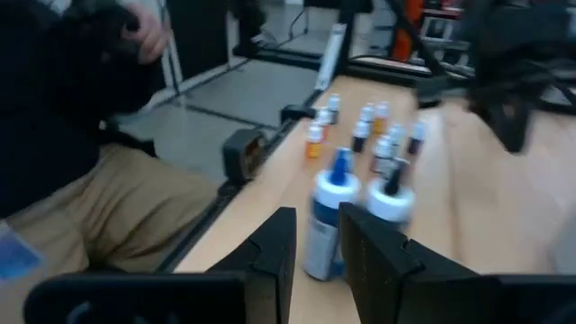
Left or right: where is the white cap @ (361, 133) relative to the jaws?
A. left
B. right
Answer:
B
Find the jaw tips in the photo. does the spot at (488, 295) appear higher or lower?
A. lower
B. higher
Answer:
A
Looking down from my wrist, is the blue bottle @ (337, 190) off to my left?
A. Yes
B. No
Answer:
B
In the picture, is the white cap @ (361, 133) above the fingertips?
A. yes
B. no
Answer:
A
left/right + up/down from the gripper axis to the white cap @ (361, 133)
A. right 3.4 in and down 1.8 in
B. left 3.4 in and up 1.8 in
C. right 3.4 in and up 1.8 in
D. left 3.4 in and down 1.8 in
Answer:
A
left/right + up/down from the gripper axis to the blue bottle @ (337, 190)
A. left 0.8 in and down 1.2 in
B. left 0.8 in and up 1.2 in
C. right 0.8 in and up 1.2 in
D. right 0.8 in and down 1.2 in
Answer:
D
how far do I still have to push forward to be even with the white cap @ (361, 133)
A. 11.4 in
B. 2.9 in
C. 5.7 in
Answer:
A
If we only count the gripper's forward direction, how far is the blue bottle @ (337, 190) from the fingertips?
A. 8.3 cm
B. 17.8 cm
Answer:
A
